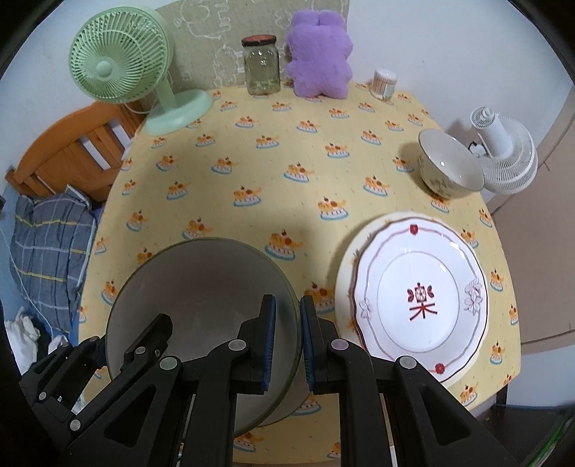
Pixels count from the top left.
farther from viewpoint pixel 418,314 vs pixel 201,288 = Pixel 418,314
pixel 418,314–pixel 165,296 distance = 239 mm
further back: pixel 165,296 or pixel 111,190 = Pixel 111,190
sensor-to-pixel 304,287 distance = 242 mm
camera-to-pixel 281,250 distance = 261 mm
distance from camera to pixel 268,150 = 330 mm
